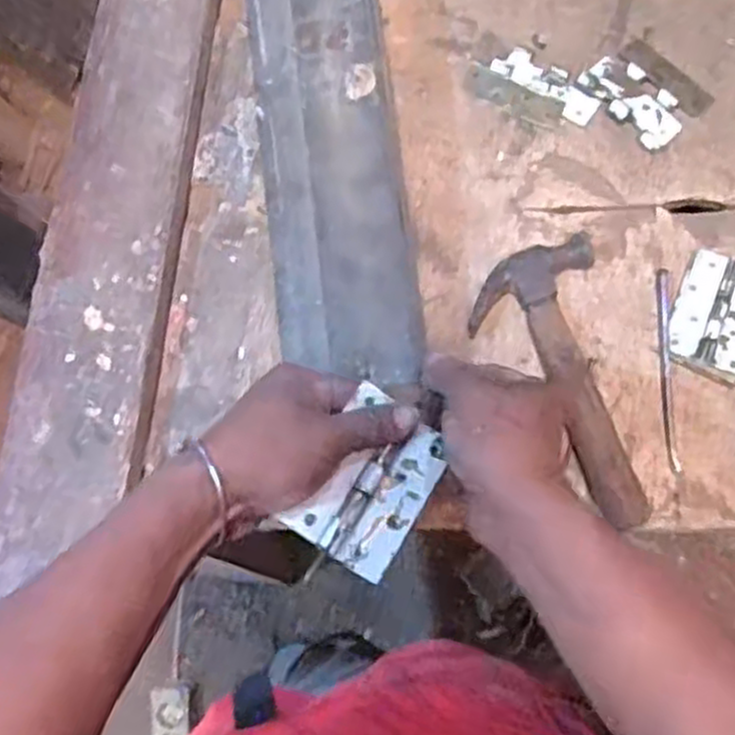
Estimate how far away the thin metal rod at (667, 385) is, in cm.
64.1
